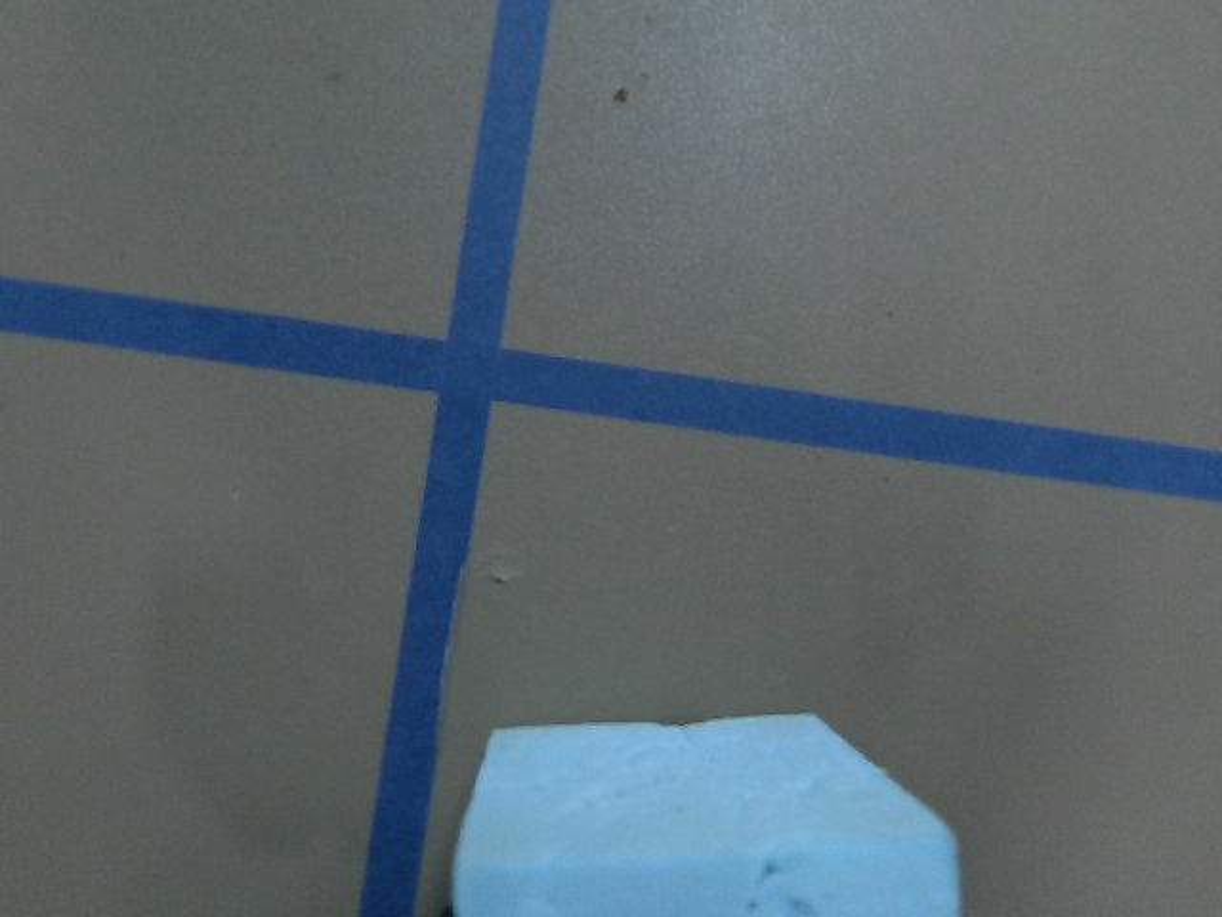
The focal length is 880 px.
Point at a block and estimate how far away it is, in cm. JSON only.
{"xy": [753, 816], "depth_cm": 11.6}
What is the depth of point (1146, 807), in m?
0.172
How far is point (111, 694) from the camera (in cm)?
16.0
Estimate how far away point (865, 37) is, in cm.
17.3
